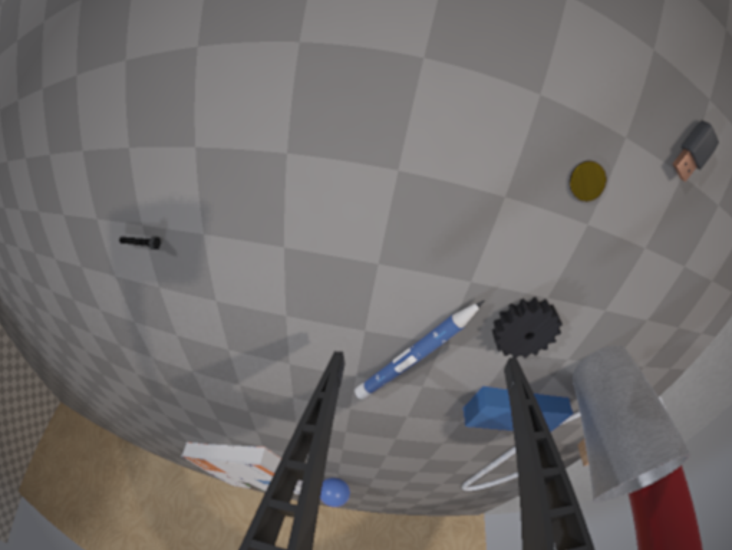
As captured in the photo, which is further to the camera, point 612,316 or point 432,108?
point 612,316

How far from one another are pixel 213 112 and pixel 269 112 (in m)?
0.028

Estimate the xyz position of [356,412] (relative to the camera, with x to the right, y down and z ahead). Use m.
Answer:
(-0.009, 0.114, 0.241)

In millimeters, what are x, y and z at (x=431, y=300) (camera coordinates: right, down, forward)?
(35, 14, 162)

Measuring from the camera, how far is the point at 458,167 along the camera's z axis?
4.69 inches

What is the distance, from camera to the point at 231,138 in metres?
0.121

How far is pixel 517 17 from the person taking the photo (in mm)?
79

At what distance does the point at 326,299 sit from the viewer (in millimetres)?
169

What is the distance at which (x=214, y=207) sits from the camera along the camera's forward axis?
0.468 ft

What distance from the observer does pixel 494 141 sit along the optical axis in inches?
4.34

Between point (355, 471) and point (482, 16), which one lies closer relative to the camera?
point (482, 16)

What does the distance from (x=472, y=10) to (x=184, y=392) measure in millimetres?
366

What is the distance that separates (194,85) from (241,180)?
0.171ft

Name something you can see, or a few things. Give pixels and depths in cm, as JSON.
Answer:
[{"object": "pen", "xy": [418, 351], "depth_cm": 17.4}, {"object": "bolt", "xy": [145, 241], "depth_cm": 15.3}, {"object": "coin", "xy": [587, 181], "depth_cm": 10.9}, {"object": "cup", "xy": [623, 425], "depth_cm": 12.0}, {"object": "block", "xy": [497, 409], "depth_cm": 19.2}, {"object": "gear", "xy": [526, 322], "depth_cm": 15.1}]

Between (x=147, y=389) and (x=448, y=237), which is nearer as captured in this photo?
(x=448, y=237)

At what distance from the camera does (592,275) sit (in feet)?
0.455

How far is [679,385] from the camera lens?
1.314m

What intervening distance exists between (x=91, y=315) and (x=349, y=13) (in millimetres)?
321
